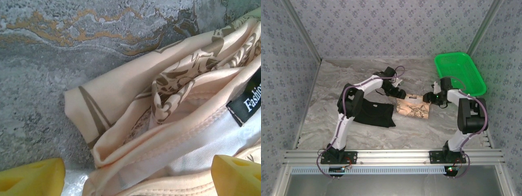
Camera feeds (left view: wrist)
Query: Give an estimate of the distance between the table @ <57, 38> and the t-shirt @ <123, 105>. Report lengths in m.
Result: A string stretched from the table @ <57, 38> to the t-shirt @ <123, 105> would measure 0.047m.
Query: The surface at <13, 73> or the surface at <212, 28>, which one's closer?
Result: Between the surface at <212, 28> and the surface at <13, 73>, the one that comes first in depth is the surface at <13, 73>.
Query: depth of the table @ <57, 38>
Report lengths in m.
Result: The scene depth at the table @ <57, 38> is 0.085m.
